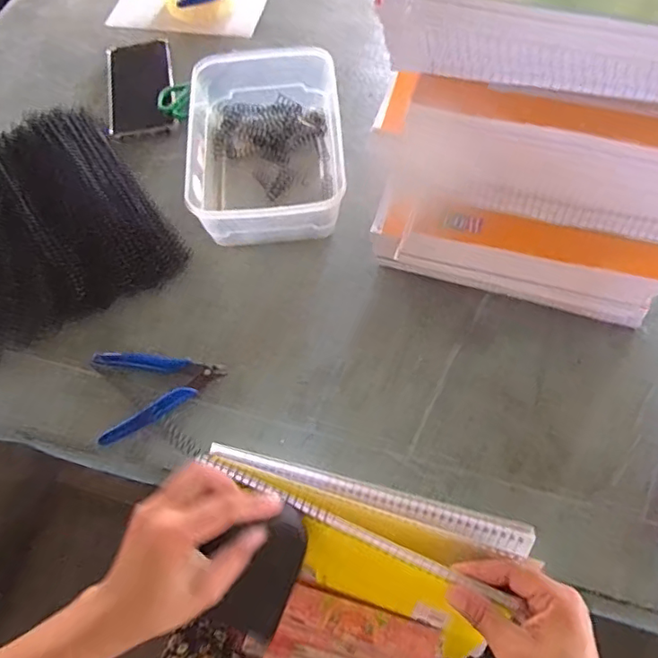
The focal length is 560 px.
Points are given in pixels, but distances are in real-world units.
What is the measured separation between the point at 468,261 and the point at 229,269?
24.8cm

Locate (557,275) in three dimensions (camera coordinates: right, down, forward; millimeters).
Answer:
(184, -43, 452)

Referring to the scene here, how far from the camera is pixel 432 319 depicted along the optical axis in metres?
0.534

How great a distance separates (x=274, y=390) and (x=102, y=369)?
6.58 inches

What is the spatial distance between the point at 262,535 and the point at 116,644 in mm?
110

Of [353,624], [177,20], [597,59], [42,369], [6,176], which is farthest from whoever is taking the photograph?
[177,20]

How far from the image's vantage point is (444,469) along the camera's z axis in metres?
0.473

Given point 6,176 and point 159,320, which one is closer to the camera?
point 159,320

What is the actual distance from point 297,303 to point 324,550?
0.757 ft

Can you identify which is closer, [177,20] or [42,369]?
[42,369]

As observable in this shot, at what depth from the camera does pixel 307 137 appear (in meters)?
0.655

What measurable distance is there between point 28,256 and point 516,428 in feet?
1.685

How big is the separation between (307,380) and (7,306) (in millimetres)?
323

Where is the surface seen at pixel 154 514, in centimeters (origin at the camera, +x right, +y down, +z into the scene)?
(-11.2, 11.9, 35.9)

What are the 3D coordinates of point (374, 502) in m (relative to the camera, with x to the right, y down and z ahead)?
(0.034, 0.132, 0.426)

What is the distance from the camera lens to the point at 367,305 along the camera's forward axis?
0.545m

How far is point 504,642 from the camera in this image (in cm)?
34.7

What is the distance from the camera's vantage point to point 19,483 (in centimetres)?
142.2

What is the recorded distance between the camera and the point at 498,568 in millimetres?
373

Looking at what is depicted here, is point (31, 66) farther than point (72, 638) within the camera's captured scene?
Yes

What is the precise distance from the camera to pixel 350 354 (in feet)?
1.724

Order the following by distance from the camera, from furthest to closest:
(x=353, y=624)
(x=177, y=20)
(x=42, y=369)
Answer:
(x=177, y=20) > (x=42, y=369) > (x=353, y=624)

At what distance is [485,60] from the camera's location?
350 millimetres
